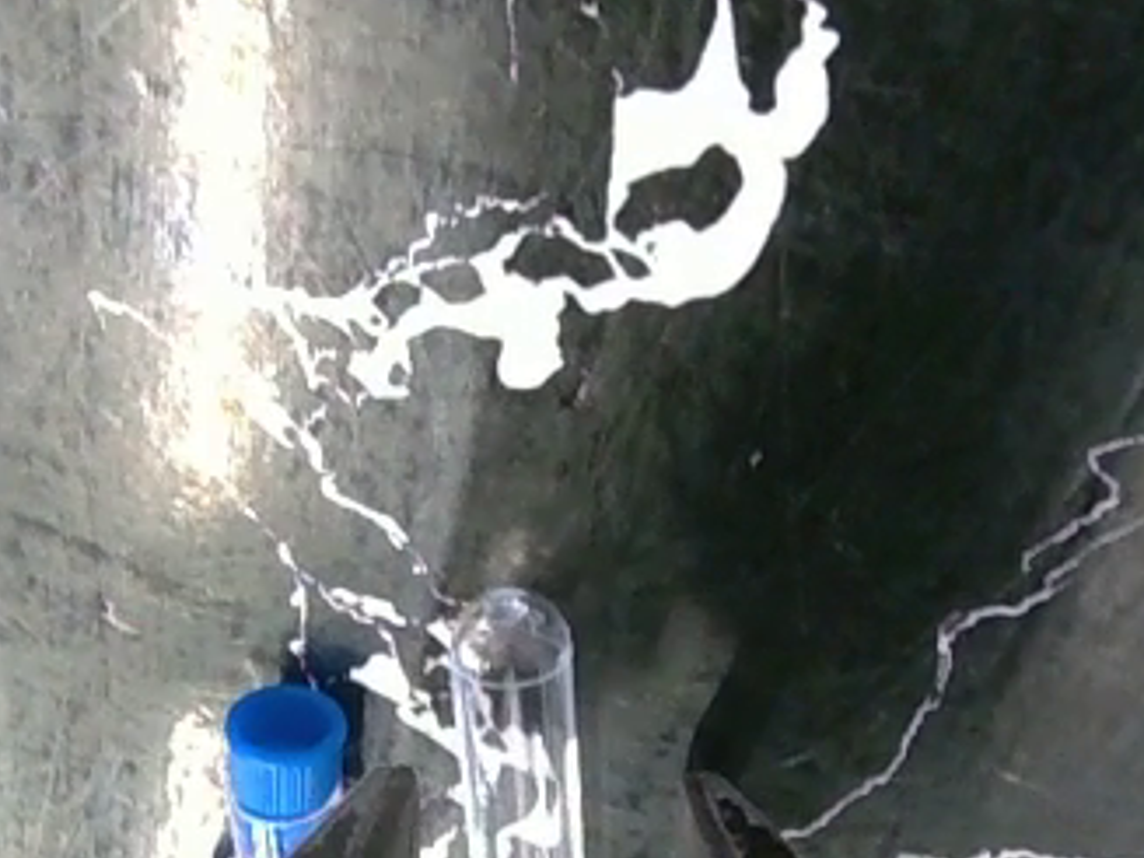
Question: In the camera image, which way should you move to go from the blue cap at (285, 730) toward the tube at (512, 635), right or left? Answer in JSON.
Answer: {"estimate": "right"}

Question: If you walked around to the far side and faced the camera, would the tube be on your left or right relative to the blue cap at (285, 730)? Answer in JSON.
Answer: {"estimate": "left"}

